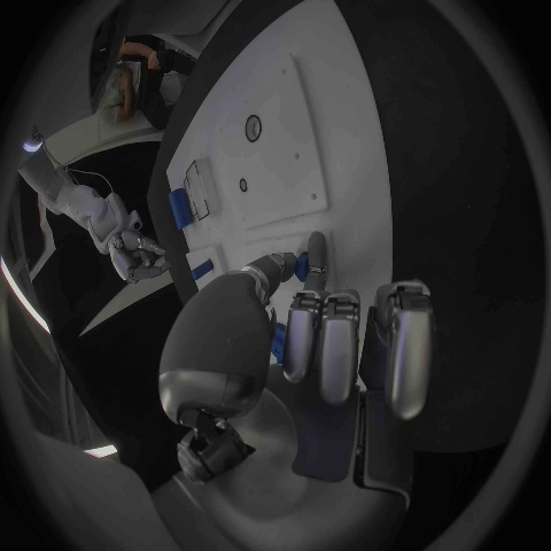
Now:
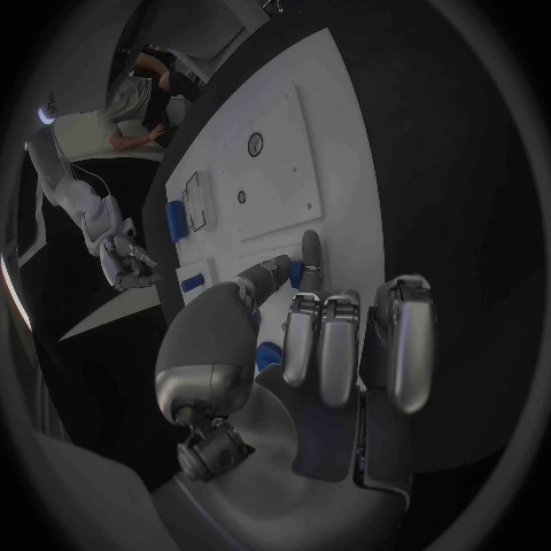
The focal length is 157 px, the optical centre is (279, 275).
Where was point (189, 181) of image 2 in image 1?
[189, 170]
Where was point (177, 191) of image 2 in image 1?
[178, 178]
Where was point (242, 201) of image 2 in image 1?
[244, 189]
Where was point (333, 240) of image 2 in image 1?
[340, 231]
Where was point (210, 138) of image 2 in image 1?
[206, 122]
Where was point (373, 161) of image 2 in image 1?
[385, 146]
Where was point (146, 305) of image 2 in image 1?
[162, 284]
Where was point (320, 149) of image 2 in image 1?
[325, 132]
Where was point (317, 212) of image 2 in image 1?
[322, 203]
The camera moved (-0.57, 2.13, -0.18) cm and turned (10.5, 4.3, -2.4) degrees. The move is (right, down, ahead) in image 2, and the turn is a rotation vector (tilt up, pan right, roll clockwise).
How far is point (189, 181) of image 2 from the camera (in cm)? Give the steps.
Same point in image 1: (189, 170)
Lens distortion: too large to triangulate
Depth by eye: about 20.0 cm
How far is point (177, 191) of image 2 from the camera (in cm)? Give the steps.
Same point in image 1: (178, 178)
Lens distortion: too large to triangulate
Depth by eye: about 26.3 cm
